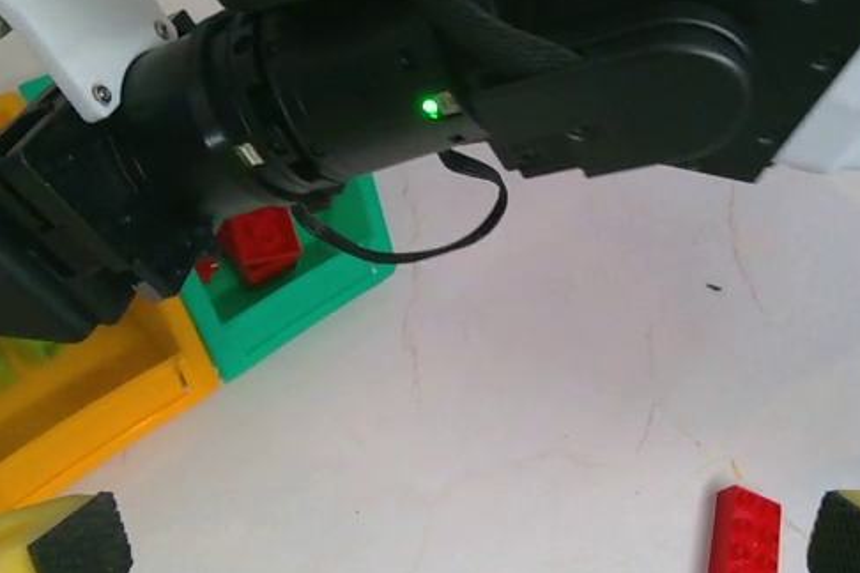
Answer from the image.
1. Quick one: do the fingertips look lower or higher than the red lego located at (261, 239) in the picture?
Lower
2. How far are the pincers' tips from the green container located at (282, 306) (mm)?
~290 mm
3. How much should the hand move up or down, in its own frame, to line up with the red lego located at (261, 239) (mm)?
Down: 80 mm
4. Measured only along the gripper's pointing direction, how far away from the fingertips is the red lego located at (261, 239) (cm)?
~28.4 cm
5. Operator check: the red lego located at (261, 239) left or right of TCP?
Left
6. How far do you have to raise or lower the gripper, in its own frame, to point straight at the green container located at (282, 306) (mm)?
Down: 105 mm
